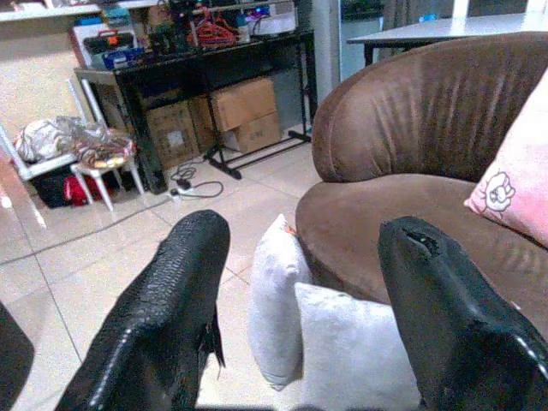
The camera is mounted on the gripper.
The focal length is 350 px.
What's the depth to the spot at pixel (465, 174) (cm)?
~99.2cm
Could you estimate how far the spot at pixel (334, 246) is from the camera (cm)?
~81.8cm
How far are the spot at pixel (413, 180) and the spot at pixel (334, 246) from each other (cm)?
~36.7cm
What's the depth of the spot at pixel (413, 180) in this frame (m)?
~1.017m
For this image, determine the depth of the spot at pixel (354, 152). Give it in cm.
~103.4cm
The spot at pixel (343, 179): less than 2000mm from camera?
Yes
